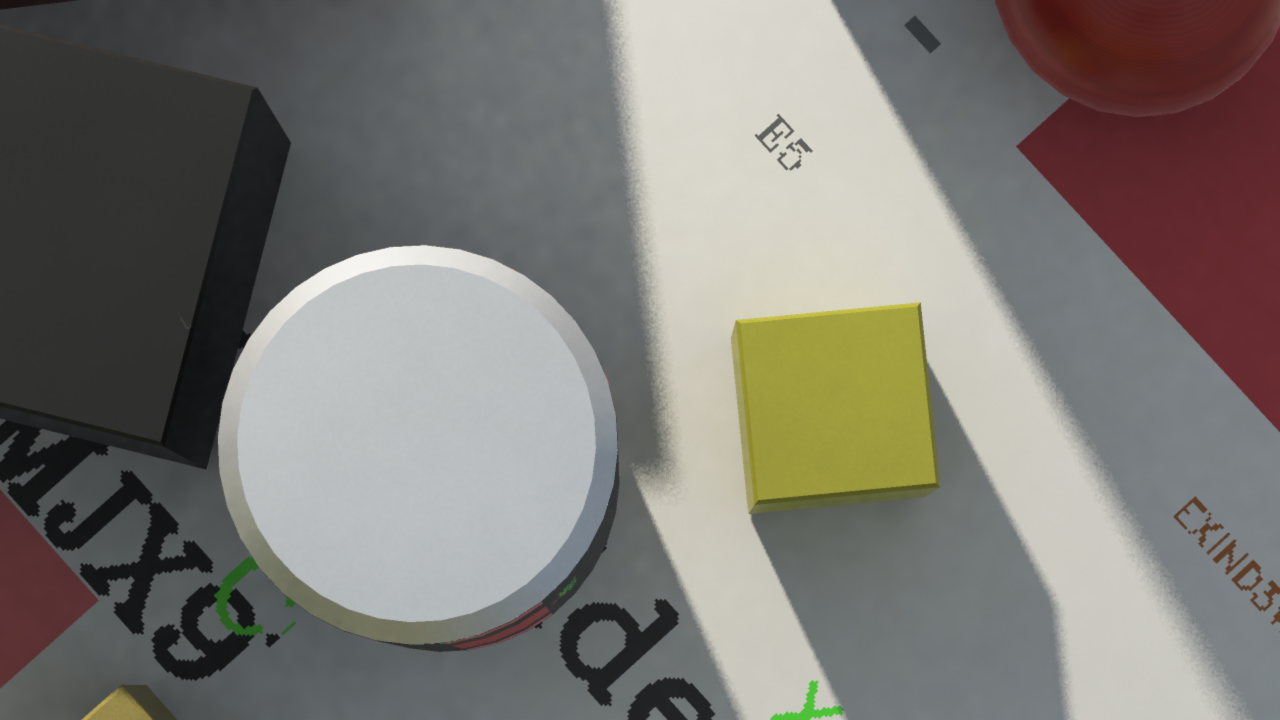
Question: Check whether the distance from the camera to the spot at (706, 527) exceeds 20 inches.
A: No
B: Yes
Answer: B

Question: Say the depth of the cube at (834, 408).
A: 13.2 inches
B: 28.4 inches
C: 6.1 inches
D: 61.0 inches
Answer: B

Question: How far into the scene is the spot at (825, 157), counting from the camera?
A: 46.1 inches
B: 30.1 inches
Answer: B

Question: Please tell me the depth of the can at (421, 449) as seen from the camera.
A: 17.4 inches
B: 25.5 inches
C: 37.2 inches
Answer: B

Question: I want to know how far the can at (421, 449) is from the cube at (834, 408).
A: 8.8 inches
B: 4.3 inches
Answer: B

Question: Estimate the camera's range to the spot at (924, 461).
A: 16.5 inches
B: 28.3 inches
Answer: B

